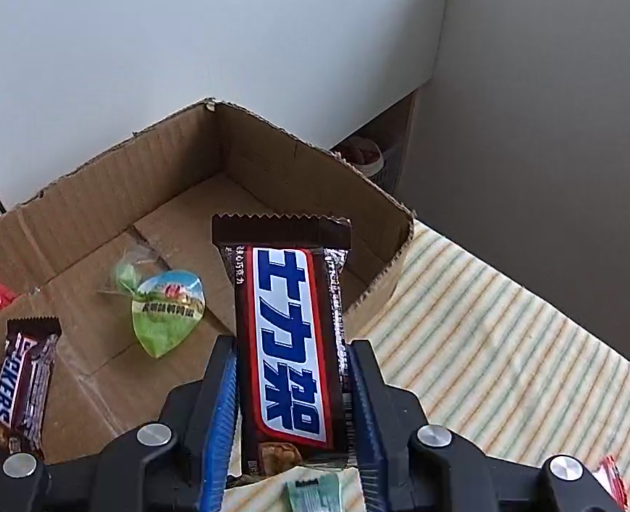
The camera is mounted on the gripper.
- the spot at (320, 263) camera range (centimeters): 12.2
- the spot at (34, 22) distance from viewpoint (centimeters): 19.5
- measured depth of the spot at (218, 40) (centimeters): 31.8
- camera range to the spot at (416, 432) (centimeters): 8.2
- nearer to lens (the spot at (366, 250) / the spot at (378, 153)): spot at (366, 250)
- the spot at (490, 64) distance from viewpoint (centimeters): 57.8
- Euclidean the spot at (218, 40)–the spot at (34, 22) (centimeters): 15.4
